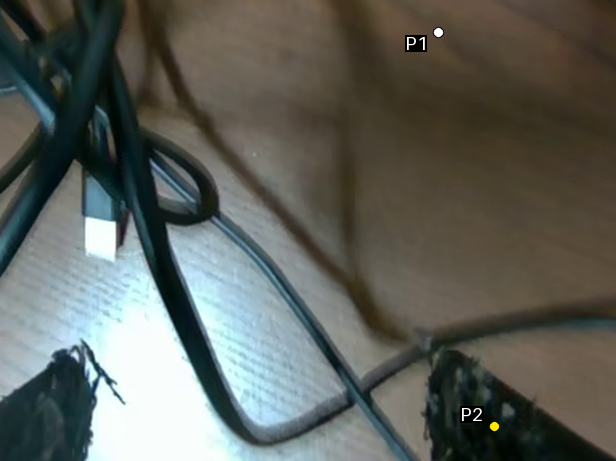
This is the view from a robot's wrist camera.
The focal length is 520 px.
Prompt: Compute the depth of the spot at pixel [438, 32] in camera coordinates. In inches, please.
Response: About 6.7 inches.

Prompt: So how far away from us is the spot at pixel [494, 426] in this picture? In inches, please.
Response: 3.0 inches, roughly.

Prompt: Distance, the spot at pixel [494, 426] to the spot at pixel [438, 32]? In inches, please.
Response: Best guess: 5.2 inches.

